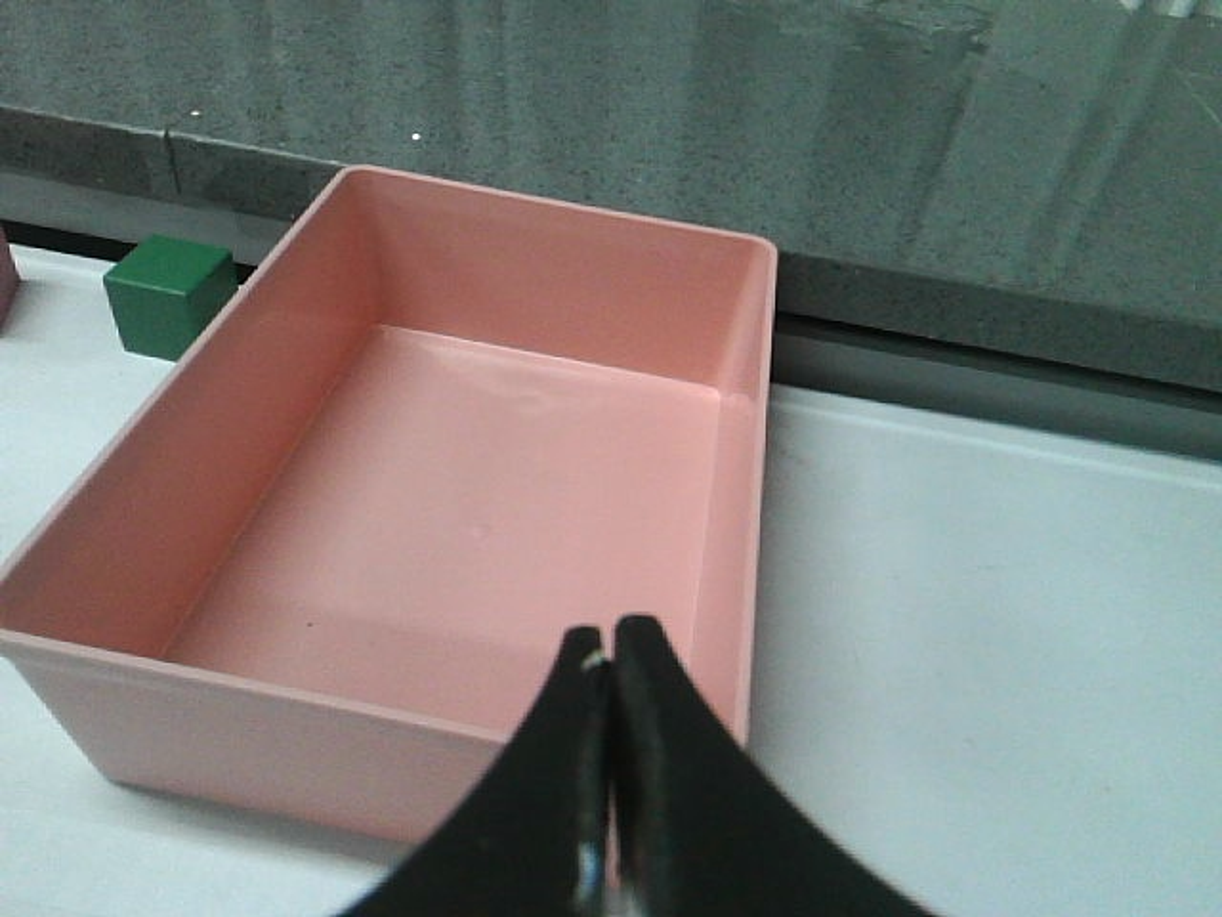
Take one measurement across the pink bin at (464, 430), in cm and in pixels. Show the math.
True size ≈ 24.0 cm
Opposite edges: (105, 452), (755, 570)
Apparent size = √((755 - 105)² + (570 - 452)²) = 661 px
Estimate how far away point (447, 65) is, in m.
0.648
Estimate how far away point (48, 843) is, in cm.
33.5
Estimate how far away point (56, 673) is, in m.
0.297
